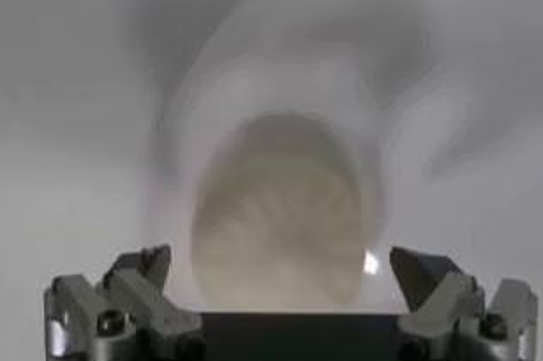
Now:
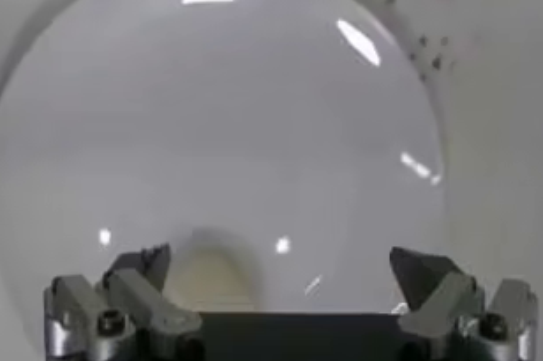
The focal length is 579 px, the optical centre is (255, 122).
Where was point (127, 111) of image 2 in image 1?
[366, 110]
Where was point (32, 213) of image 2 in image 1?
[206, 224]
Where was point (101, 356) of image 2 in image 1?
on the gripper
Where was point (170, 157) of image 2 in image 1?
[410, 188]
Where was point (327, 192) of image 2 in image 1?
out of view
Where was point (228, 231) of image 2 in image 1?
hidden
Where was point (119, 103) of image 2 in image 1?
[357, 95]
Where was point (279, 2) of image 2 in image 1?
out of view
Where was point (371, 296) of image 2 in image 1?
out of view
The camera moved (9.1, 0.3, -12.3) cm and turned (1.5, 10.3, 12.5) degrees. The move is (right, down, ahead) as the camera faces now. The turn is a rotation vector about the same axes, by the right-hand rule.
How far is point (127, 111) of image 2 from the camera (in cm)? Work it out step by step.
Match in image 1: (366, 110)
Lens distortion: small
With the camera's turn undone = (366, 110) rotated by (-1.5, -10.3, -12.5) degrees = (258, 113)
Shift in x = 258 - 127 = 131 px
Pixels from centre = 258 - 255 = 3 px
Depth = (focal length × move right - pixels from centre × move ahead) / shift = (579 × 9.1 - 3 × (-12.3)) / 131 = (5268.9 - (-36.9)) / 131 = 5305.8 / 131 = 40.5 cm
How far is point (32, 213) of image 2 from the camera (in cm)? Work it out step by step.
Match in image 1: (206, 224)
Lens distortion: small
With the camera's turn undone = (206, 224) rotated by (-1.5, -10.3, -12.5) degrees = (125, 263)
Shift in x = 125 - 32 = 93 px
Pixels from centre = 125 - 255 = -130 px
Depth = (focal length × move right - pixels from centre × move ahead) / shift = (579 × 9.1 - (-130) × (-12.3)) / 93 = (5268.9 - 1599) / 93 = 3669.9 / 93 = 39.5 cm
